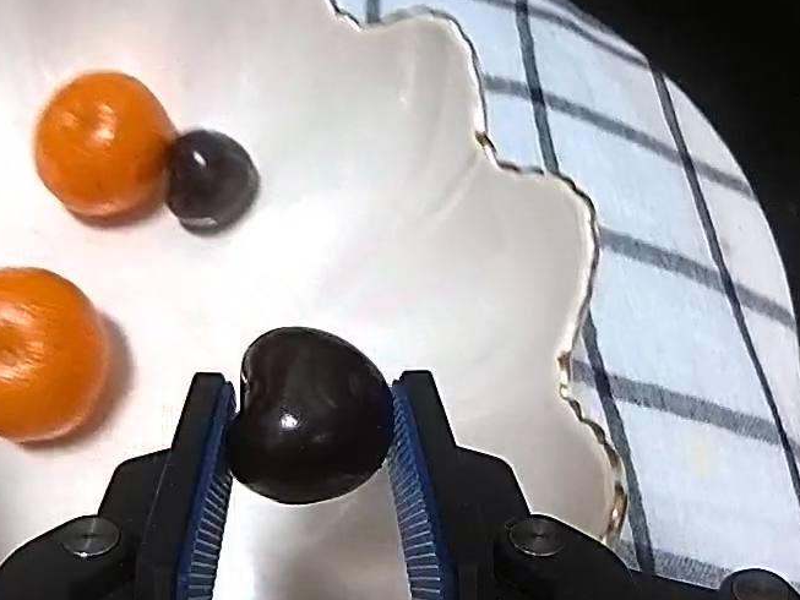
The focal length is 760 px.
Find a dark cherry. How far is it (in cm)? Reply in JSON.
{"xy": [315, 410], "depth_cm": 10.8}
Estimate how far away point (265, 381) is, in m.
0.112
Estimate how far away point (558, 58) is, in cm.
27.5
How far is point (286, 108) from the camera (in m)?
0.225
